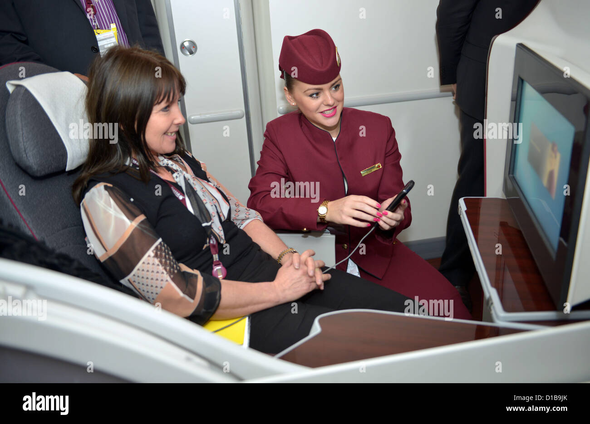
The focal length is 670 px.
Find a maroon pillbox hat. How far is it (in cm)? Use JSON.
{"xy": [310, 57], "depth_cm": 184.6}
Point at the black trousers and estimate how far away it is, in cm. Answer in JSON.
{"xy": [463, 188], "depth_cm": 240.4}
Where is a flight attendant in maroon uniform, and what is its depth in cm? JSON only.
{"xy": [340, 176], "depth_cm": 197.0}
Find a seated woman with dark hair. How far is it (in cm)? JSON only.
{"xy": [193, 219], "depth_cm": 160.3}
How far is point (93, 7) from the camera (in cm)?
205.4
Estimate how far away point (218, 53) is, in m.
2.430
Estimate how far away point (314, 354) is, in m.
1.287
